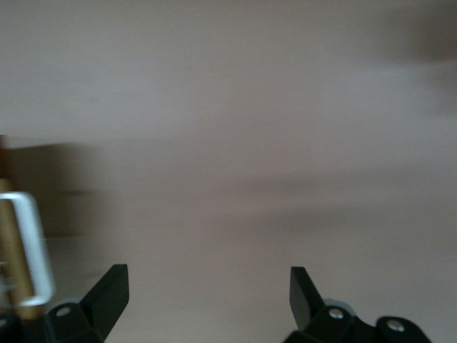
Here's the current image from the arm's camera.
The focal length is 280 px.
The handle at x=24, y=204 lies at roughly 37.6 cm from the camera.
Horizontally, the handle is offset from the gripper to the left.
